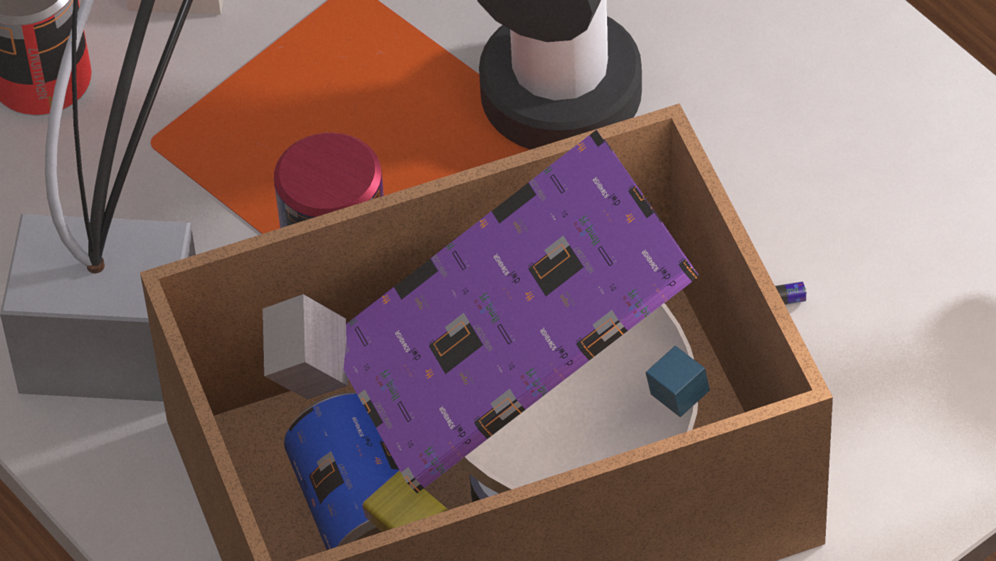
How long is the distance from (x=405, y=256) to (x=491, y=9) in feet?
0.676

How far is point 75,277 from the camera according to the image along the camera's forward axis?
268.3cm

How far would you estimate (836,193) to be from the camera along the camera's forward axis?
9.264 feet

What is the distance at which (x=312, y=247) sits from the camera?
261.8 centimetres

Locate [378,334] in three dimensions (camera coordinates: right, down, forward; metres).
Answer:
(-0.078, 0.035, 2.580)

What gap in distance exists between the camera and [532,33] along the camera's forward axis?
2762 millimetres

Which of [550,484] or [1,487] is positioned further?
[1,487]

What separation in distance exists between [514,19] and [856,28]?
0.978ft

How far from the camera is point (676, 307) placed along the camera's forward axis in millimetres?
2763

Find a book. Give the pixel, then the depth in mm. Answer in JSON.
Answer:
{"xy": [511, 310], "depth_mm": 2529}

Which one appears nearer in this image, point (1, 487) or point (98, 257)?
point (98, 257)

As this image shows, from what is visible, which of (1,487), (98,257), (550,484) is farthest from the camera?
(1,487)

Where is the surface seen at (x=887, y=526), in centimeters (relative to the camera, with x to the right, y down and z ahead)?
(26.1, 16.5, 265.2)

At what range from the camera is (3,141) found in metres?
2.881

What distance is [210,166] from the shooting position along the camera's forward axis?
285.8 cm

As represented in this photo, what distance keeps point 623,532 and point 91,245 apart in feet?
1.379

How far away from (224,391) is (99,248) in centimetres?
13.1

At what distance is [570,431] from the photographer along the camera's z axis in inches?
104.32
